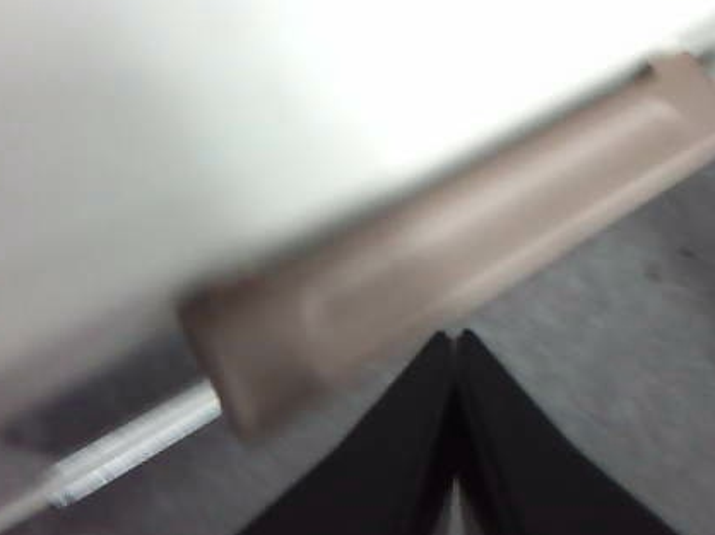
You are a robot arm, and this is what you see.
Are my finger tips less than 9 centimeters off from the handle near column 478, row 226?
Yep.
